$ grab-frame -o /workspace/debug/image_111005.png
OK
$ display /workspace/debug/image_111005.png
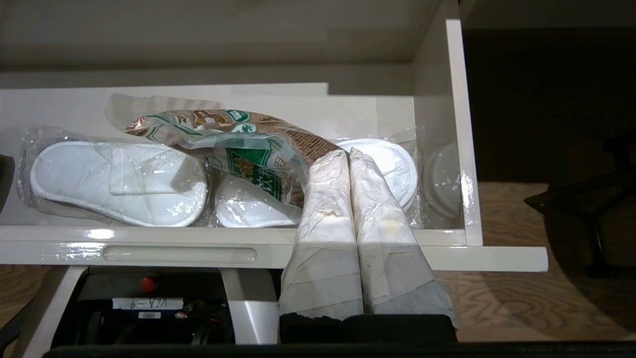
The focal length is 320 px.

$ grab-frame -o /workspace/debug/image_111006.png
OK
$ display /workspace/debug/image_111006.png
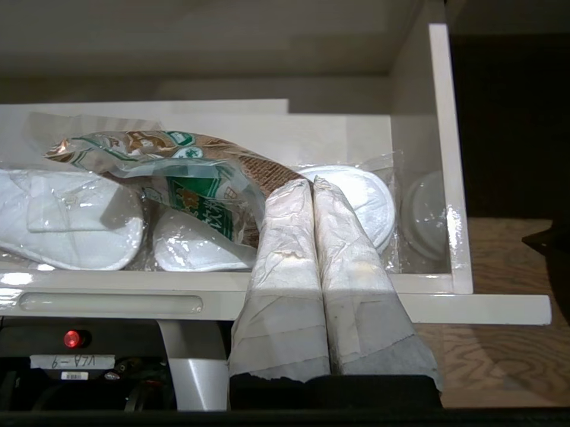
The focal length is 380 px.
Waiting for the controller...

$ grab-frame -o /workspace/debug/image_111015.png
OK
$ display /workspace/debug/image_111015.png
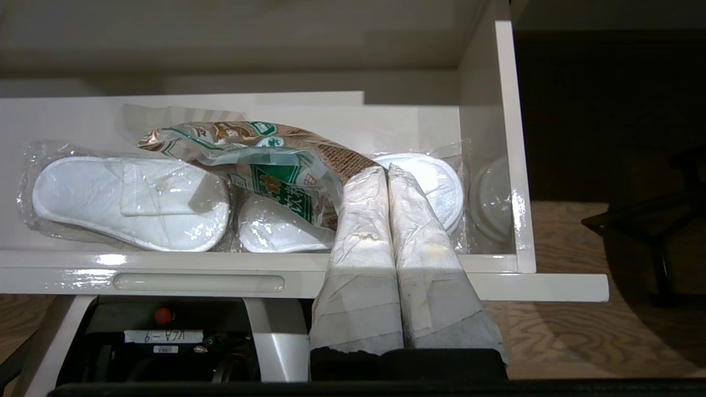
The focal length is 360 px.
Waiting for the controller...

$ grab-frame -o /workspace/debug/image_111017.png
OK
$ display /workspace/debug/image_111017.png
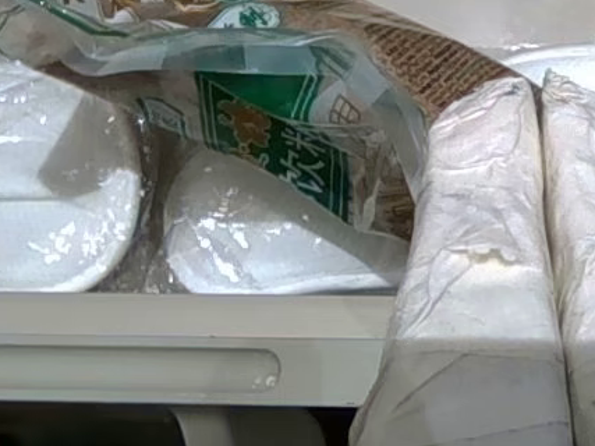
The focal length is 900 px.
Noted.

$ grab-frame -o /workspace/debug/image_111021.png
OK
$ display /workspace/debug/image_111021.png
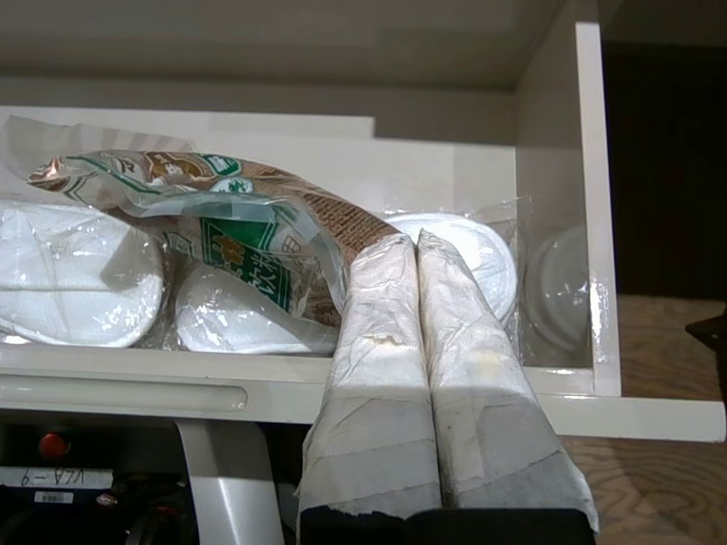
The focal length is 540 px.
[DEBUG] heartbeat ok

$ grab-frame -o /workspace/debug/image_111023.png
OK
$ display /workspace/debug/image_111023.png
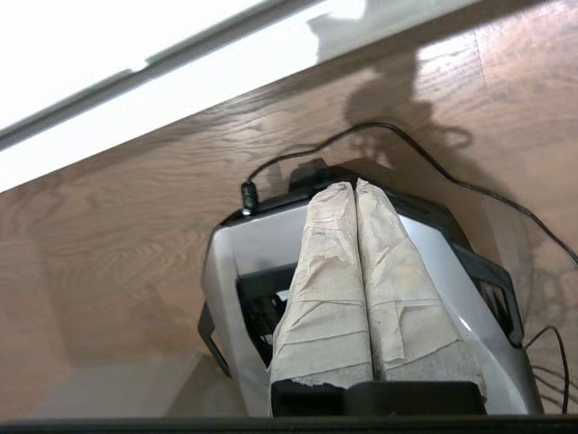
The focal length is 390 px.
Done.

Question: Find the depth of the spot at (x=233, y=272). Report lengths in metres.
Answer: The estimated depth of the spot at (x=233, y=272) from the camera is 0.671 m.

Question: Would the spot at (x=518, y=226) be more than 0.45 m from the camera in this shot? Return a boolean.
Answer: True

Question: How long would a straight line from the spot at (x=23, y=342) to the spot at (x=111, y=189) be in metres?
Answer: The vector from the spot at (x=23, y=342) to the spot at (x=111, y=189) has a length of 0.819 m.

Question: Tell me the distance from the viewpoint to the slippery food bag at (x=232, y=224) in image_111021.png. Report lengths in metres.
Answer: From the lens, the slippery food bag at (x=232, y=224) in image_111021.png is about 0.284 m away.

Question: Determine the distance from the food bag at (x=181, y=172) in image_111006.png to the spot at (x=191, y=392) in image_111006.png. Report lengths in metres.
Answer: From the food bag at (x=181, y=172) in image_111006.png to the spot at (x=191, y=392) in image_111006.png it is 0.402 m.

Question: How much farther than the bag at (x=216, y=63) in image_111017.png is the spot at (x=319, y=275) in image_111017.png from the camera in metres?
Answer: Along the optical axis, the spot at (x=319, y=275) in image_111017.png is offset behind the bag at (x=216, y=63) in image_111017.png by 0.140 m.

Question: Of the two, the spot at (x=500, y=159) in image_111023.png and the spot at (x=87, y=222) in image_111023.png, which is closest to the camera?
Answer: Of the spot at (x=500, y=159) in image_111023.png and the spot at (x=87, y=222) in image_111023.png, the one in front from the camera's view is the spot at (x=500, y=159) in image_111023.png.

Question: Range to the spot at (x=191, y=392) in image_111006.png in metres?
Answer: Looking through the camera, the spot at (x=191, y=392) in image_111006.png is about 0.549 m away.

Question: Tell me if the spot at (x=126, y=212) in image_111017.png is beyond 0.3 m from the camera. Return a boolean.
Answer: True

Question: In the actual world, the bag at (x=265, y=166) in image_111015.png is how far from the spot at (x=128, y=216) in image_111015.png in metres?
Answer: The straight-line distance between the bag at (x=265, y=166) in image_111015.png and the spot at (x=128, y=216) in image_111015.png is 0.252 m.

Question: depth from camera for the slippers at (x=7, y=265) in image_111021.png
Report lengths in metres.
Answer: Along the camera's viewing axis, the slippers at (x=7, y=265) in image_111021.png is 0.422 m out.

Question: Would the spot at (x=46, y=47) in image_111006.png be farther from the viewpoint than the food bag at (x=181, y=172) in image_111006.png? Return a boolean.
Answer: True

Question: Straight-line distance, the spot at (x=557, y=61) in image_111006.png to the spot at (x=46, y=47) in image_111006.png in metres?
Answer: Straight-line distance, the spot at (x=557, y=61) in image_111006.png to the spot at (x=46, y=47) in image_111006.png: 1.064 m.

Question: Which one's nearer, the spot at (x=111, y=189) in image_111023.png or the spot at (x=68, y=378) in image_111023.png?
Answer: Comparing the spot at (x=111, y=189) in image_111023.png with the spot at (x=68, y=378) in image_111023.png, the nearer to the camera is the spot at (x=111, y=189) in image_111023.png.

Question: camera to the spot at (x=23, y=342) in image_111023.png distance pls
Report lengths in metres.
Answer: The spot at (x=23, y=342) in image_111023.png appears at a camera distance of 1.431 m.

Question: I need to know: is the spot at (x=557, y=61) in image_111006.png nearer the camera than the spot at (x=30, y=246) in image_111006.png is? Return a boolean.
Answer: False

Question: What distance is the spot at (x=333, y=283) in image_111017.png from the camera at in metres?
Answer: Looking through the camera, the spot at (x=333, y=283) in image_111017.png is about 0.418 m away.

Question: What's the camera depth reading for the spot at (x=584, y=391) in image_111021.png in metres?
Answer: Seen from the camera, the spot at (x=584, y=391) in image_111021.png lies at a depth of 0.290 m.

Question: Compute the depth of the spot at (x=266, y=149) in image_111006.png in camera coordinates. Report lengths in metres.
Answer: The depth of the spot at (x=266, y=149) in image_111006.png is 0.470 m.

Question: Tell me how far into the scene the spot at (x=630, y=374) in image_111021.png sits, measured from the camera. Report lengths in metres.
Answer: The photo places the spot at (x=630, y=374) in image_111021.png at a depth of 0.828 m.

